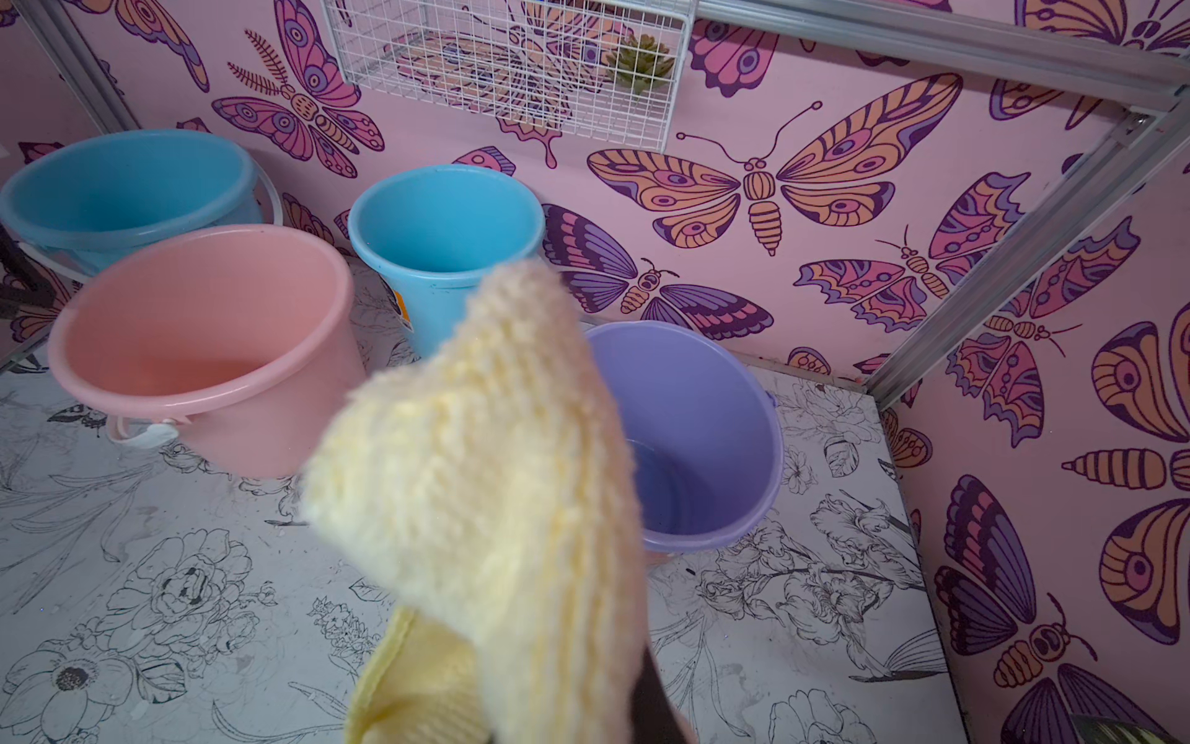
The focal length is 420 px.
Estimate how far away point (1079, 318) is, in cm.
41.1
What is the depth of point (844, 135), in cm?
44.6
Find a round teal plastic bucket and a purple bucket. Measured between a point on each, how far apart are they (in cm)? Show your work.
Round teal plastic bucket: pixel (440, 223), depth ≈ 56.2 cm
Purple bucket: pixel (696, 407), depth ≈ 44.9 cm
Difference across the image ≈ 38.3 cm
Depth difference = 56.2 - 44.9 = 11.3 cm
Total distance = sqrt(difference across the image^2 + depth difference^2) = sqrt(38.3^2 + 11.3^2) = 39.9 cm
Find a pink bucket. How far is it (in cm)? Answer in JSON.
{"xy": [245, 401], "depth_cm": 32.5}
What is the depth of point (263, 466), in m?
0.421
